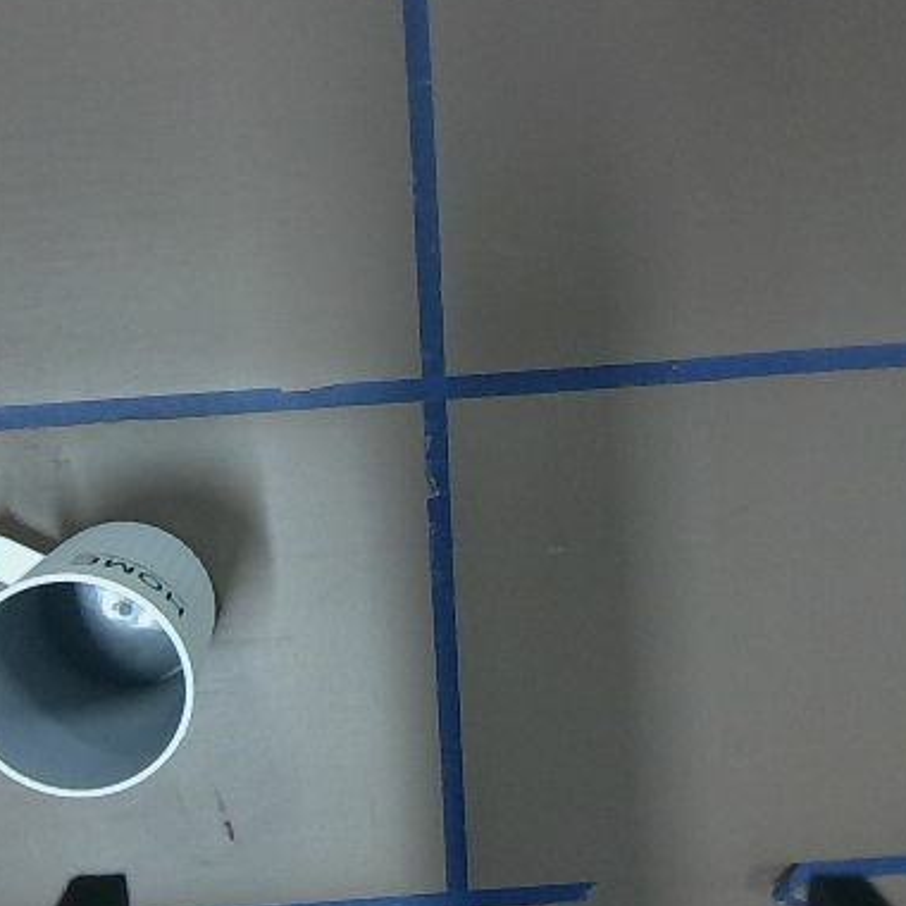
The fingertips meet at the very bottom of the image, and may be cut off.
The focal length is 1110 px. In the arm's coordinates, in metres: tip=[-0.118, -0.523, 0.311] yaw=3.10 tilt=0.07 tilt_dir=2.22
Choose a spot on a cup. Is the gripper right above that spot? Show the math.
Cup: pixel (77, 661)
Spot straight below the gripper: (375, 517)
Gap right in the picture ≈ -0.129 m
Gap up in the picture ≈ -0.058 m
Picture right, in the arm's axes = (cos(yaw), sin(yaw)) = (cos(3.10), sin(3.10)) = (-0.999, 0.042)
Picture up, in the arm's axes = (-sin(yaw), cos(yaw)) = (-0.042, -0.999)
Move = gap right · picture right + gap up · picture up = -0.129 · (-0.999, 0.042) + (-0.058) · (-0.042, -0.999) = (0.131, 0.053) m
New position = tip + move = (-0.118, -0.523) + (0.131, 0.053) = (0.013, -0.470) m
Length of the move = √(0.131² + 0.053²) = 0.141 m
Lined up (within 0.02 m)? 0.141 ≥ 0.02, so no
